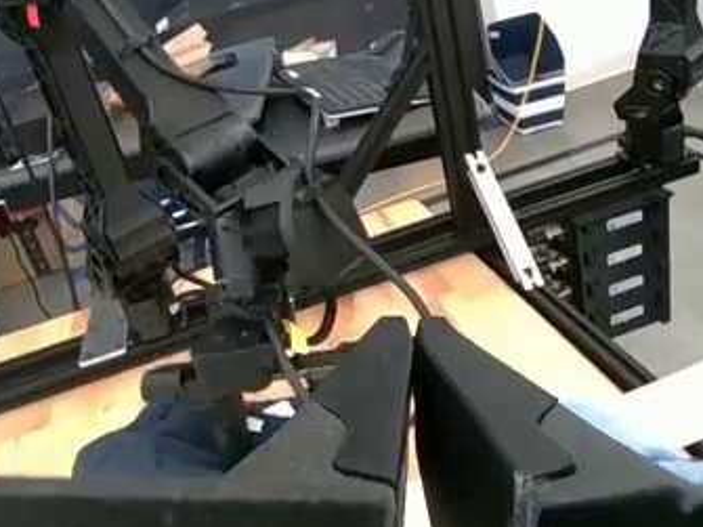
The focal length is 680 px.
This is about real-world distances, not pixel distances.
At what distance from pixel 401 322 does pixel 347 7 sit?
3.212 meters

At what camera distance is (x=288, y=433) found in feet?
0.224

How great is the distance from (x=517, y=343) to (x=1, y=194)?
78.8 centimetres

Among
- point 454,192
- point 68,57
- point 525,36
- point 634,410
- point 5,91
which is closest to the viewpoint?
point 634,410

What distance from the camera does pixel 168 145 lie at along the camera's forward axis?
0.466 metres

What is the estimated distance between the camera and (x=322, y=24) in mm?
3093

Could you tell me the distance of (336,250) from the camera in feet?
1.461

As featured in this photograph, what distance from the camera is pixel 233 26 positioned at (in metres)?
3.009

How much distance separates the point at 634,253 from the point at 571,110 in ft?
9.320

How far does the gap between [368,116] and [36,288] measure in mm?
2199

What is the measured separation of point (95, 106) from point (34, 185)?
1.468ft

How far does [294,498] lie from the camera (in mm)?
36

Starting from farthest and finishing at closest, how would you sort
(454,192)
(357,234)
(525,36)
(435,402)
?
(525,36) > (454,192) > (357,234) > (435,402)

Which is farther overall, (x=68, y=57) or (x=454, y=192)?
(x=454, y=192)

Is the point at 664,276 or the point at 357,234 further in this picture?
the point at 664,276

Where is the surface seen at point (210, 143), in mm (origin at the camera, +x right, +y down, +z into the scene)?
(-100, -85, 474)

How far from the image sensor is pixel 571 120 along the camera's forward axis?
3327 millimetres

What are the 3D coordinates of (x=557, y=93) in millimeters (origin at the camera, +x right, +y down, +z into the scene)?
(1005, -835, 3324)

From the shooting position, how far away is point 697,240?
7.363 ft

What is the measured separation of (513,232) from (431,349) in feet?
2.035

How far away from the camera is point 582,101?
3.500 m

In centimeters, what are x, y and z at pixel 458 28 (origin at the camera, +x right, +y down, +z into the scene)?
(10.2, -22.6, 64.6)

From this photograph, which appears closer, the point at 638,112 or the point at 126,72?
the point at 126,72
